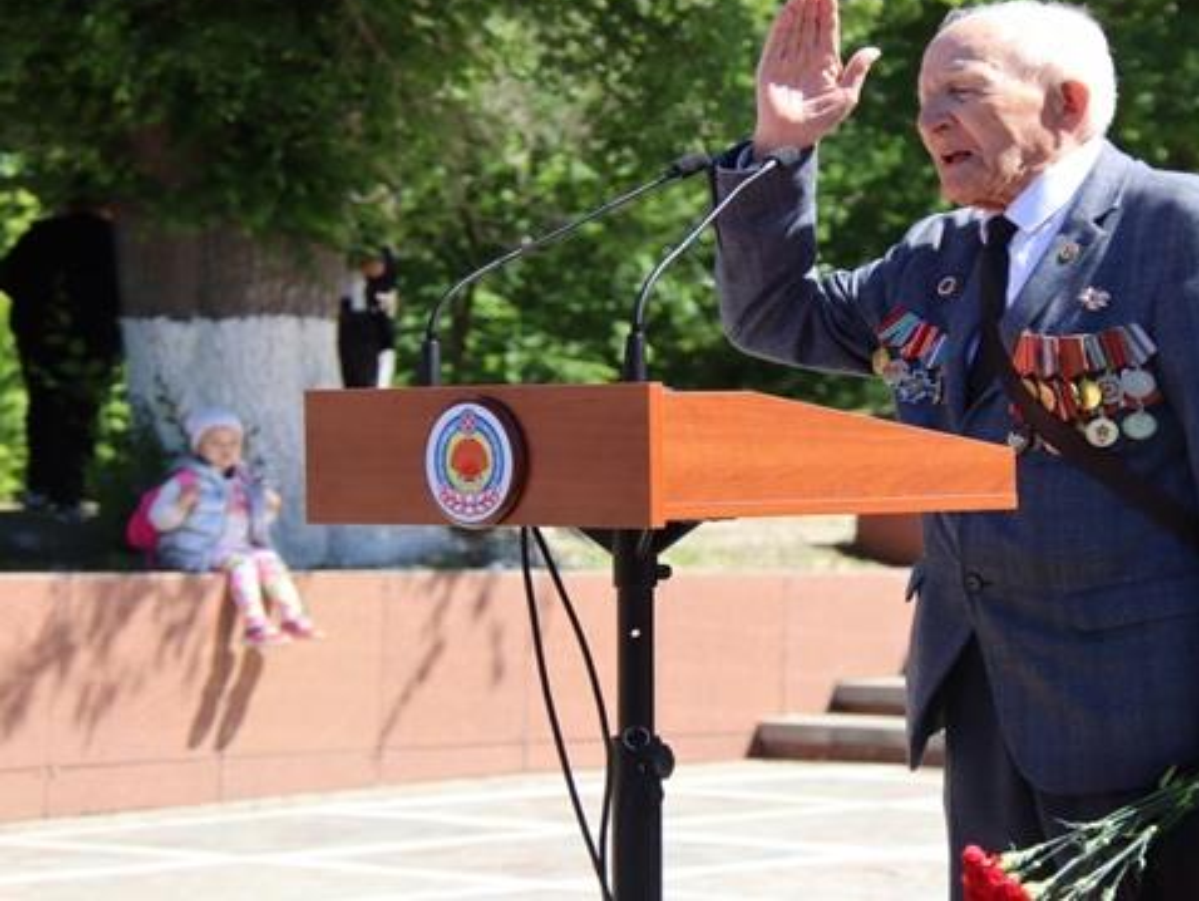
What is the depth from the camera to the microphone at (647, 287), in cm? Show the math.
Edge pixels: (769, 157), (625, 382)
Physical size across the line of sight ≈ 32.5 cm
Size in pixels = √((769 − 625)² + (382 − 157)²) = 267 px
Focal length ≈ 2880 px
Distance from the camera = focal length × physical size ÷ size in pixels = 2880 × 32.5 ÷ 267 = 350.6 cm
